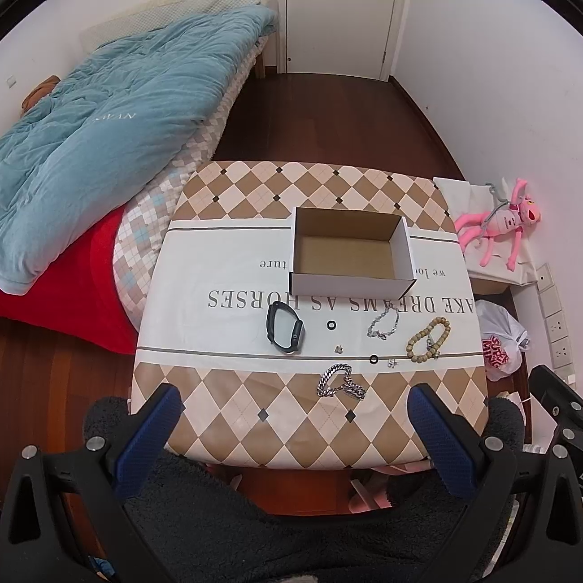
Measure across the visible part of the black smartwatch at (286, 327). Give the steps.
Actual span ~ 5.6 cm
Edge pixels: (265, 324), (303, 330)
Apparent span = sqrt((303 - 265)**2 + (330 - 324)**2) = 38 px
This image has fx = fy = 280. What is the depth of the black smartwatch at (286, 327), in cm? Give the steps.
Distance from the camera = focal length * actual span / apparent span = 280 * 5.6 / 38 = 41.3 cm
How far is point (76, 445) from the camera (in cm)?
67.4
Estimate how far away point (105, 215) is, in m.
0.413
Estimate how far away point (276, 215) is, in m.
0.485
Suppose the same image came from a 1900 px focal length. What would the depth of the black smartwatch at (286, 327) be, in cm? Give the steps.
Distance from the camera = focal length * actual span / apparent span = 1900 * 5.6 / 38 = 280.0 cm
